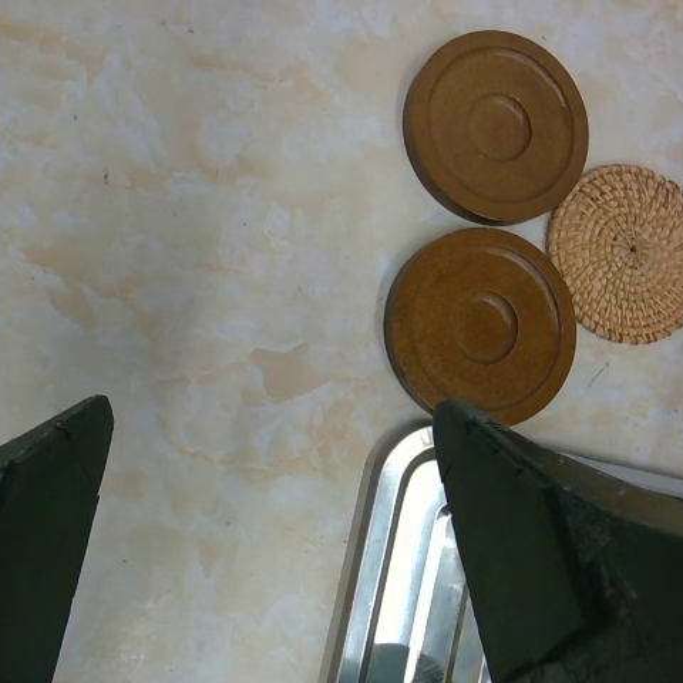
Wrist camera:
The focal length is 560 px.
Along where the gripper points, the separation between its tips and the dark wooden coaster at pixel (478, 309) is 5 inches.
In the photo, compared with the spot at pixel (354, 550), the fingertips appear higher.
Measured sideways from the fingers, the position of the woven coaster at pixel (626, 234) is 8 inches to the right.
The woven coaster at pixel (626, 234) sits 13 inches from the camera.
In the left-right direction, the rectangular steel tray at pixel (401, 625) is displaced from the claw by 3 inches to the right.
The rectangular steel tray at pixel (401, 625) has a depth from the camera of 11 inches.
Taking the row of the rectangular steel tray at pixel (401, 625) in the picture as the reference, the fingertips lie above it.
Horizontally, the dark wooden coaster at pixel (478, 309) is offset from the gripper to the right.
